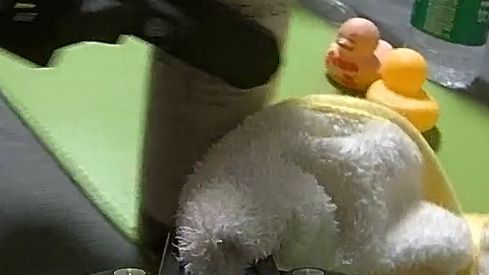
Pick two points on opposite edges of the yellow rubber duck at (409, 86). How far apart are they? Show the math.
True span: about 4.0 cm
Edges: (380, 68), (437, 103)
Apparent span = sqrt((437 - 380)^2 + (103 - 68)^2) = 67 px
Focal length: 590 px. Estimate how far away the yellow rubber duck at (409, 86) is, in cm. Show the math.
Depth = focal length * true span / apparent span = 590 * 4.0 / 67 = 35.2 cm
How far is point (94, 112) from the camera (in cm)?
28.7
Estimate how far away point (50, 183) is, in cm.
23.6
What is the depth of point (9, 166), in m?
0.240
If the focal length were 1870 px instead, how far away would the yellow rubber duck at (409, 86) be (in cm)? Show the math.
Depth = focal length * true span / apparent span = 1870 * 4.0 / 67 = 111.6 cm
